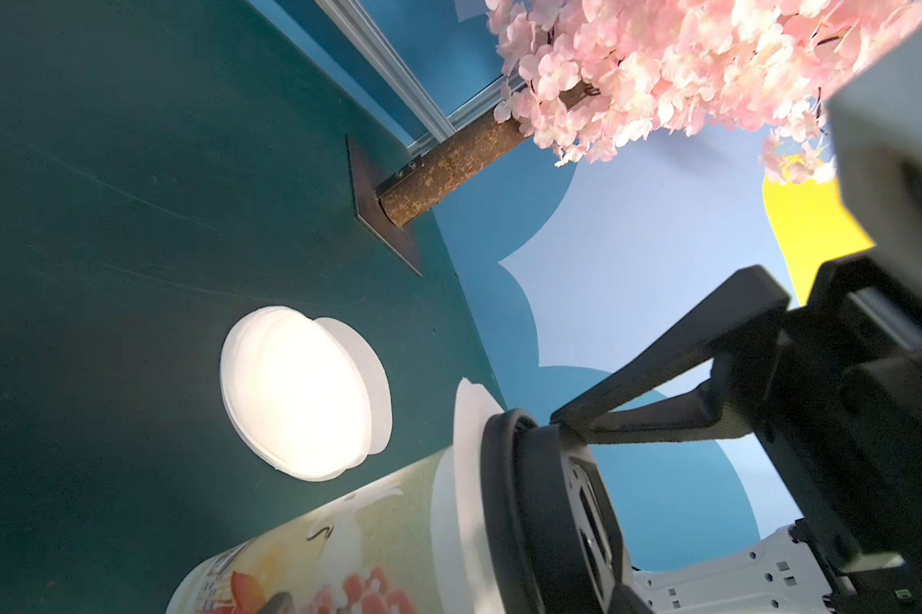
Input: Please find the distance between the cup at pixel (335, 567) and the gripper's fingertips. Report lengths in cm. No need to be exact. Answer in a sentence.
Output: The fingertips are 5cm from the cup at pixel (335, 567).
